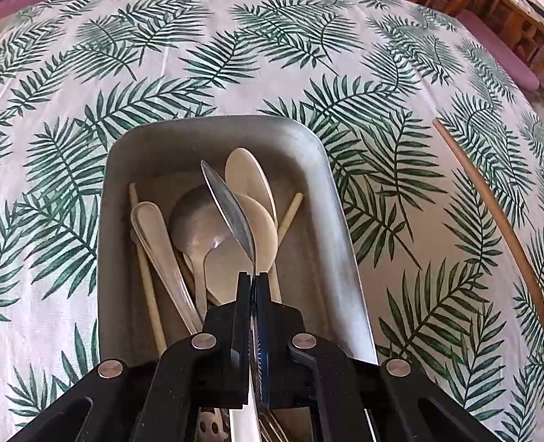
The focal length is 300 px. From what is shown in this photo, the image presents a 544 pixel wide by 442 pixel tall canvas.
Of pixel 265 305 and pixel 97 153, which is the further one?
pixel 97 153

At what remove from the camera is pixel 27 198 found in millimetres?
176

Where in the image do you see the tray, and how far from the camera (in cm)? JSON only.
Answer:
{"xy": [322, 168], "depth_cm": 16.8}

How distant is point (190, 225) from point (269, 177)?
0.066 metres

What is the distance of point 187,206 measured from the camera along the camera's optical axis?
0.174 meters

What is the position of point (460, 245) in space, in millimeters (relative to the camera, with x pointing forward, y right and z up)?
(223, 163, -22)

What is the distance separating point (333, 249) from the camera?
0.547ft

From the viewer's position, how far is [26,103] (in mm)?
211

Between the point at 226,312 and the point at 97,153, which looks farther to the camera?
the point at 97,153

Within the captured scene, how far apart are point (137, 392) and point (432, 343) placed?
0.646ft

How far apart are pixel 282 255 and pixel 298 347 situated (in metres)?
0.113

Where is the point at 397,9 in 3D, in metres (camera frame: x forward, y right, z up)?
(0.434, 0.248, 0.397)

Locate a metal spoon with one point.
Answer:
(226, 207)

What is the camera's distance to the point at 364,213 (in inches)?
8.59

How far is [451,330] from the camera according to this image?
189 mm

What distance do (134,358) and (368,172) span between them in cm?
21.5

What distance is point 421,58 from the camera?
1.155 feet

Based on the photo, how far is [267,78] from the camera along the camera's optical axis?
266mm
